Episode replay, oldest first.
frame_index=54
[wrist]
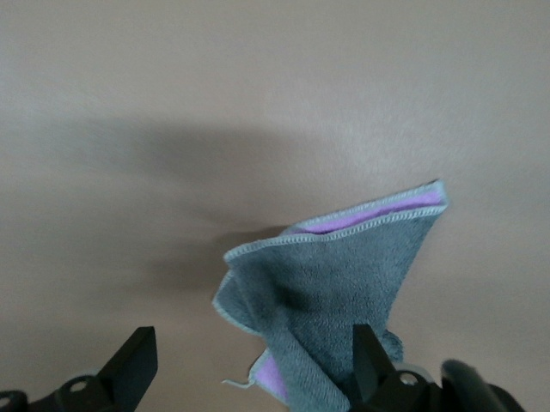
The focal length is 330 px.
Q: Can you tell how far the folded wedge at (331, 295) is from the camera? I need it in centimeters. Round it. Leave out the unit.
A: 21
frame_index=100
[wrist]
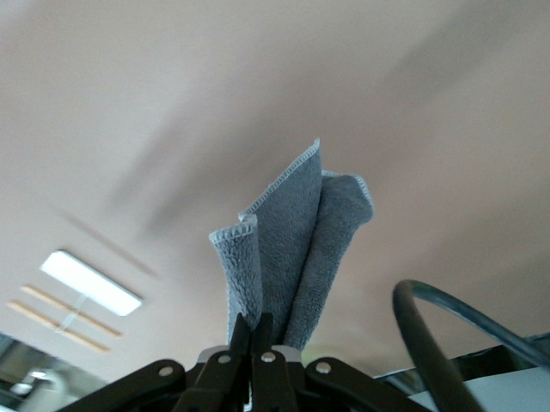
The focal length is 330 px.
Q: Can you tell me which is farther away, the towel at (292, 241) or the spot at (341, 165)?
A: spot at (341, 165)
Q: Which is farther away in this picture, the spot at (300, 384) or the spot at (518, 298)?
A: spot at (518, 298)
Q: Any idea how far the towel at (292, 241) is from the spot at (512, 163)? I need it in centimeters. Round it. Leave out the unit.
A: 46
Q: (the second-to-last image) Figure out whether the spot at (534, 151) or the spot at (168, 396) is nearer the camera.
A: spot at (534, 151)
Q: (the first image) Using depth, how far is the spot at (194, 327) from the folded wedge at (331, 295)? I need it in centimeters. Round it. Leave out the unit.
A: 10
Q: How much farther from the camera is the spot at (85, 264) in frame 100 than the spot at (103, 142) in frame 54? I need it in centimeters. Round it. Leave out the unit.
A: 58
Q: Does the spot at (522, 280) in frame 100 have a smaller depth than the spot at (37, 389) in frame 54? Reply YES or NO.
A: NO
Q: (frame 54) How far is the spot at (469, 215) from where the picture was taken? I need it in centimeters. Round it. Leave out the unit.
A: 22
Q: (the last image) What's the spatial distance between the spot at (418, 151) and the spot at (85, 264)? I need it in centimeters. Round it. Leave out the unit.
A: 77
